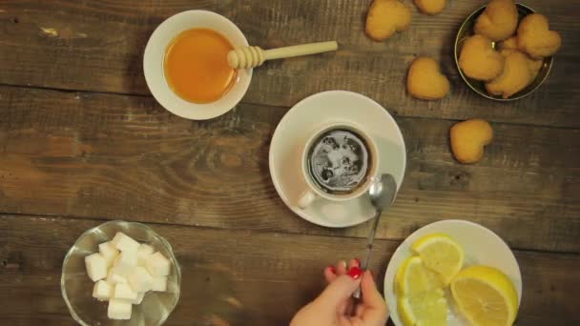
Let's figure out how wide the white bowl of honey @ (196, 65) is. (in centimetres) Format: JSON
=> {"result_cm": 11.2}
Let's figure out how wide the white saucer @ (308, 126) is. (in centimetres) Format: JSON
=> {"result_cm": 13.8}
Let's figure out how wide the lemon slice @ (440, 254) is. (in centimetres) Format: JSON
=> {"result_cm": 5.2}
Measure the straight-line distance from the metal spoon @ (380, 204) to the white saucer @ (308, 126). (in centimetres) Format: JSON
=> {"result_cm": 10.7}
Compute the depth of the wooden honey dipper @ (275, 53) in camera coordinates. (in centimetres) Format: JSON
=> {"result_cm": 83.7}
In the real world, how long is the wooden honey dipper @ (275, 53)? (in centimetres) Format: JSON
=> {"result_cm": 11.0}
